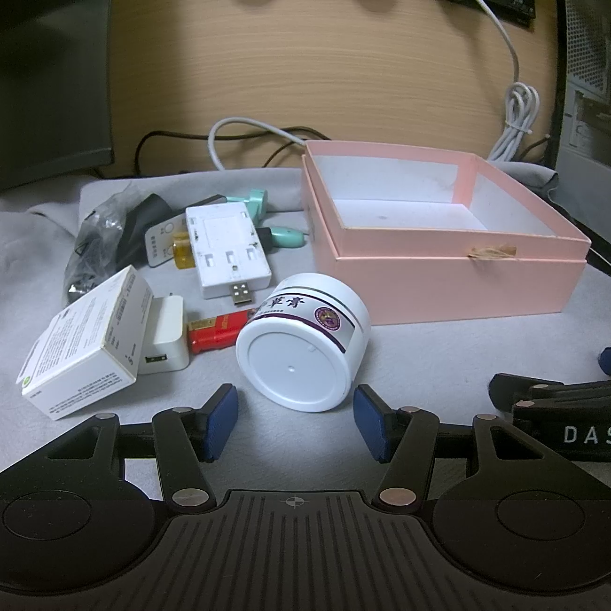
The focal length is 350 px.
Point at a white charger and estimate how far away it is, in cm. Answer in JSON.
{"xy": [165, 336], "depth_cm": 17.3}
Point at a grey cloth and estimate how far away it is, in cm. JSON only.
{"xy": [1, 251], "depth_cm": 23.4}
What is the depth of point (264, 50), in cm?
34.8
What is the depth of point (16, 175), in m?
0.265
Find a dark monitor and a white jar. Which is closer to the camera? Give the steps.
Dark monitor: pixel (37, 102), depth ~ 23.4 cm
White jar: pixel (301, 347), depth ~ 13.7 cm
Compare the depths: 13.7 < 23.4
Answer: white jar
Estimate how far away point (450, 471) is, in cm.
12.8
